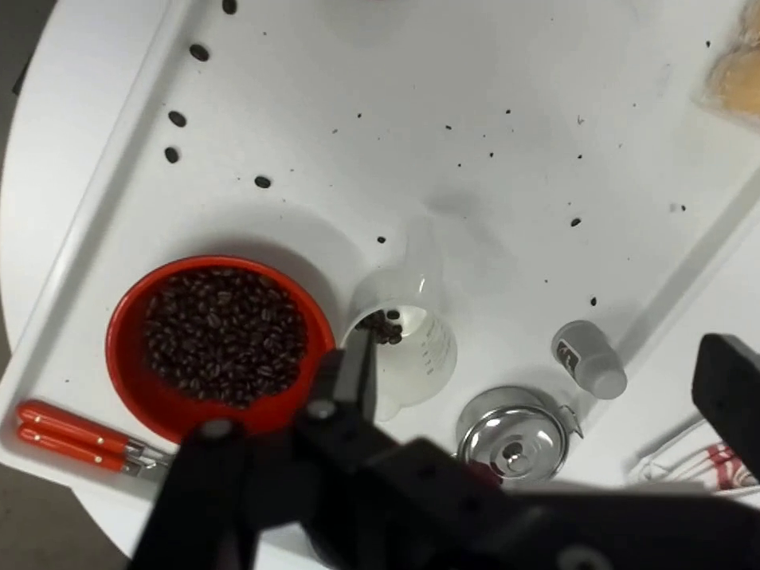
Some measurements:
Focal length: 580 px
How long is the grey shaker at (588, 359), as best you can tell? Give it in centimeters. around 7.5 cm
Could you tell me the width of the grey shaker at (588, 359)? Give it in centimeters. It measures about 4.1 cm.
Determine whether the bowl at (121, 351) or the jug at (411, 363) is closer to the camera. The bowl.
